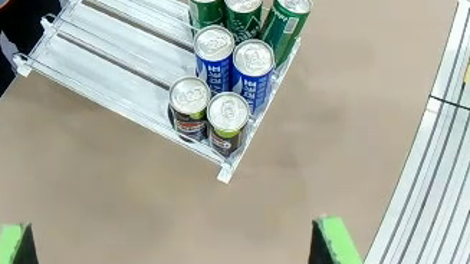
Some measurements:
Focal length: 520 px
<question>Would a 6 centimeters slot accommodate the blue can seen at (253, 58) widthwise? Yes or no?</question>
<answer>yes</answer>
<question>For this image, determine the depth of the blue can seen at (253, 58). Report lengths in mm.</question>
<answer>632 millimeters</answer>
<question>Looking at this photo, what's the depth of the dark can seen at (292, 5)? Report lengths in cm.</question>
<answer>65.6 centimeters</answer>
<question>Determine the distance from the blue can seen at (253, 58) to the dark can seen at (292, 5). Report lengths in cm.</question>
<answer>9.2 centimeters</answer>
